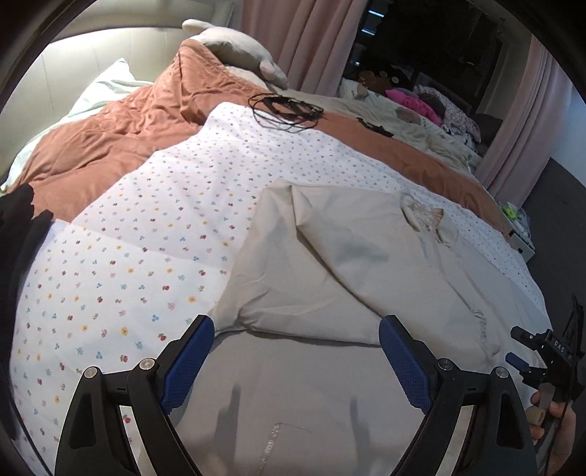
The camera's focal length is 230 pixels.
Which of the spot at (x=433, y=276) and the spot at (x=350, y=134) is at the front, depth-wise? -> The spot at (x=433, y=276)
From this vantage point, how far off is the spot at (x=249, y=306)? -> About 20.1 cm
How far does the spot at (x=367, y=378) lie from the point of view of this shot? -> About 18.8 cm
Depth to the spot at (x=433, y=408), please. -> About 4.6 cm
